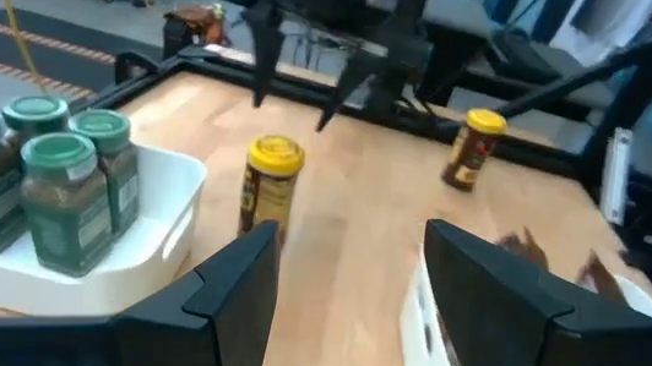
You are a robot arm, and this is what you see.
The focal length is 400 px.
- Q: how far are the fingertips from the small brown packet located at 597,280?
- about 25.0 cm
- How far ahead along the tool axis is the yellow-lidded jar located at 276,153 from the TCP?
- about 22.3 cm
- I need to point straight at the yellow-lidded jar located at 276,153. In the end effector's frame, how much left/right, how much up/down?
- left 4.2 cm; down 4.2 cm
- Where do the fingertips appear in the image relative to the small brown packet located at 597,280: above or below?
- above
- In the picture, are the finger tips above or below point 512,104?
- below
